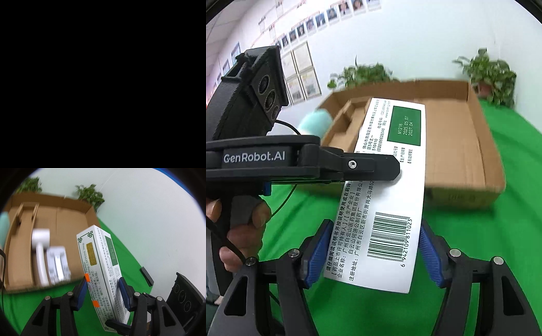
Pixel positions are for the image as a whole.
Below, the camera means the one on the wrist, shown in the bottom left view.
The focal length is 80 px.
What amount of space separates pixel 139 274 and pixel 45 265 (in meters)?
0.534

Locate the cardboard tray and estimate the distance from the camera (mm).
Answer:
[72,219], 324 mm

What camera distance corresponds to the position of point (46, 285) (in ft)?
0.484

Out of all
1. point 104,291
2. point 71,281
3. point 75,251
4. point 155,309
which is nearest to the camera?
point 155,309

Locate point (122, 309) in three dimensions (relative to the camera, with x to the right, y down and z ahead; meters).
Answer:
(0.031, 0.086, 0.107)

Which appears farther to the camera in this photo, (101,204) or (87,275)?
(101,204)

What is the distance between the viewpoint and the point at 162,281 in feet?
1.604

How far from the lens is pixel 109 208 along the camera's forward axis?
0.838m

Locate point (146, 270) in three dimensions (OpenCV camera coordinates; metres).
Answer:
(0.363, 0.107, 0.598)

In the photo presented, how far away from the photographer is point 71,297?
71mm

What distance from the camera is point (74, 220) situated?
13.10 inches

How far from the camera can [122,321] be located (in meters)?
0.098

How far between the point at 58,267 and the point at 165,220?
72.8 centimetres

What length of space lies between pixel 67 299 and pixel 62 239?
0.811ft

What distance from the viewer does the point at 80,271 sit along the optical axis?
263 mm

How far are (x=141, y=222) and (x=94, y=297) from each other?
69.5cm

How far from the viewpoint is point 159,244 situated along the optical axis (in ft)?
1.654

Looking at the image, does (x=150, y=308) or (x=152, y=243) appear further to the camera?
(x=152, y=243)
